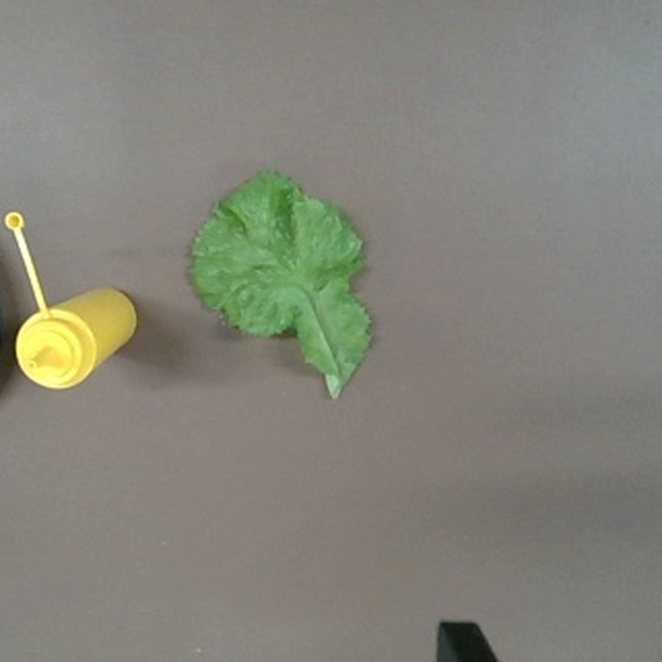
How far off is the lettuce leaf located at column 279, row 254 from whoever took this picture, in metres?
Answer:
about 0.577 metres
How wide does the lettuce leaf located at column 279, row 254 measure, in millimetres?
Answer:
about 142 millimetres
